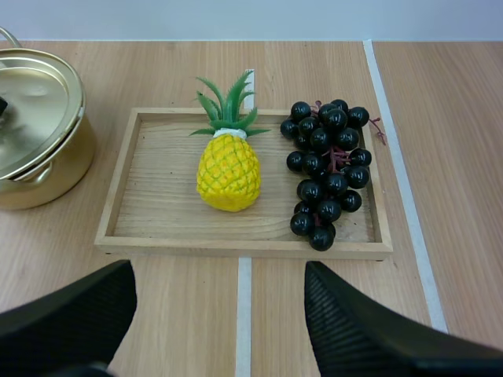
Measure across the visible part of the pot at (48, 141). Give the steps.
Physical size ≈ 15.0 cm
Edge pixels: (47, 53), (47, 201)
Size in pixels = 201 - 53 = 148 px
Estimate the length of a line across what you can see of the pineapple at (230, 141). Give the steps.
Physical size ≈ 11.0 cm
Edge pixels: (227, 95), (236, 210)
Size in pixels = √((236 - 227)² + (210 - 95)²) = 115 px
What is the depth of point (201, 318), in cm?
25.9
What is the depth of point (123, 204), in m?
0.300
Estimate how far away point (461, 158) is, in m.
0.332
